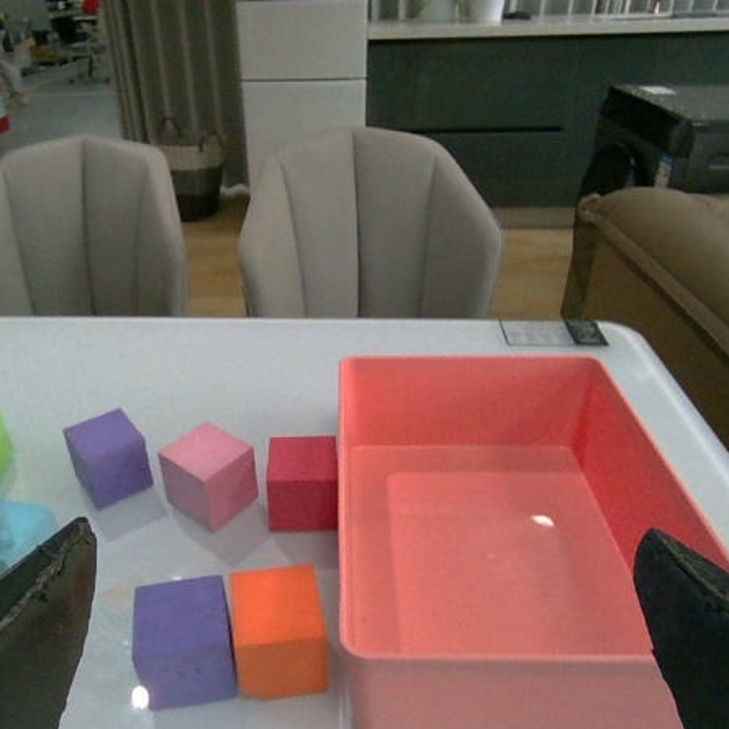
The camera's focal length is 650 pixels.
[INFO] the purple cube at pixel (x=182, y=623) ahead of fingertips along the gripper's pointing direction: 22.1 centimetres
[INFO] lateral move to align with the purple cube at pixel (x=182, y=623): left 9.4 centimetres
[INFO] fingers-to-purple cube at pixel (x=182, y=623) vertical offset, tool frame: down 27.1 centimetres
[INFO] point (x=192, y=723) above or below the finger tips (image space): below
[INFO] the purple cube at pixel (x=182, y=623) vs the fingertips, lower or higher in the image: lower
